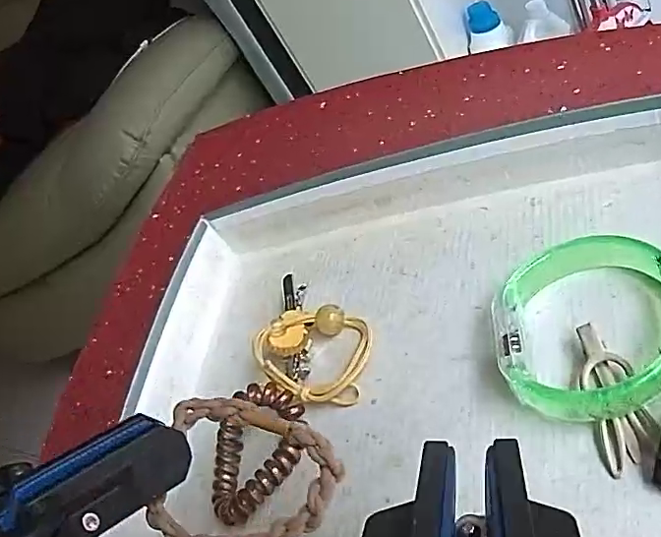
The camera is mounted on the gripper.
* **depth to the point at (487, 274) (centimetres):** 25
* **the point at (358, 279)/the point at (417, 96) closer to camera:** point at (358, 279)
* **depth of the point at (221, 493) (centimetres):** 24
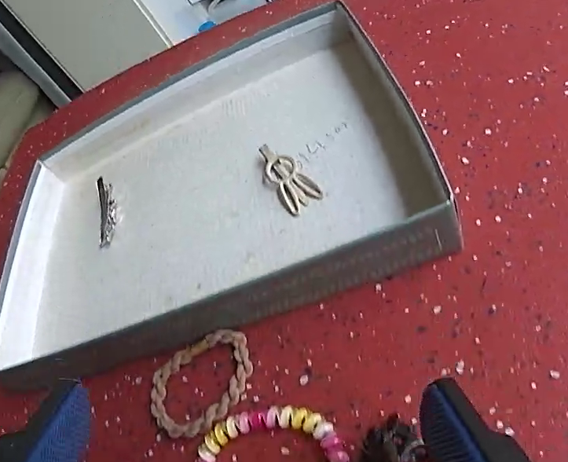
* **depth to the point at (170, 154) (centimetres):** 35
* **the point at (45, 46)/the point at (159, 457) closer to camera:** point at (159, 457)
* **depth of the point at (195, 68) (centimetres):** 35
